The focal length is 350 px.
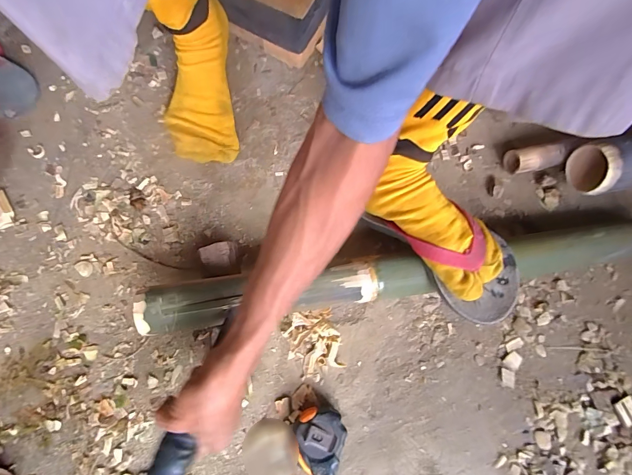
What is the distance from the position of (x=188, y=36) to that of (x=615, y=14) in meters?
0.395

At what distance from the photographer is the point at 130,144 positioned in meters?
0.465

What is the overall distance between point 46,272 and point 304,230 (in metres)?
0.365

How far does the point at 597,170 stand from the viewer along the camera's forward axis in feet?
1.465

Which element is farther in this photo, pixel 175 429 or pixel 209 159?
pixel 209 159

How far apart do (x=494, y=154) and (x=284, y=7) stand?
1.122 feet

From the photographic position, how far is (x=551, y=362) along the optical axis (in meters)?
0.432

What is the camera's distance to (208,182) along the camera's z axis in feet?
1.539

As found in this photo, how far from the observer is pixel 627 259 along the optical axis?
466mm

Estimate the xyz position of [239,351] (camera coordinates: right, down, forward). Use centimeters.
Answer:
(-6.1, 9.1, 26.6)

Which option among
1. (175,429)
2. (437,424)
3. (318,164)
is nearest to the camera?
(318,164)

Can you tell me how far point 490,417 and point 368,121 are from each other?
1.261 ft

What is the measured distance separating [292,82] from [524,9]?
1.097 ft

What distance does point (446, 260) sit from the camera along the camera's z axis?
0.362 m

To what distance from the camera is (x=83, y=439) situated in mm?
367

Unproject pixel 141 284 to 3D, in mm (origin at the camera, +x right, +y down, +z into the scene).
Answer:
(-220, 60, 422)

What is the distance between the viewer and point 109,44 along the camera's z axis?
282 mm

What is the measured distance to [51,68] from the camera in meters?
0.487

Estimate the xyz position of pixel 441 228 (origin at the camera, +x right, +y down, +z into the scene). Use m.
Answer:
(0.128, -0.008, 0.368)

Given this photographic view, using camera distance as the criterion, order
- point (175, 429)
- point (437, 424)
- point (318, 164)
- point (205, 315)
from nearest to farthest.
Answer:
point (318, 164), point (175, 429), point (205, 315), point (437, 424)

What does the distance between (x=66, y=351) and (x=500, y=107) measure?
1.688 feet

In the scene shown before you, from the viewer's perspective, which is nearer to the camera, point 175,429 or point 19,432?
point 175,429

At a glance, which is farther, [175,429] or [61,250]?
[61,250]
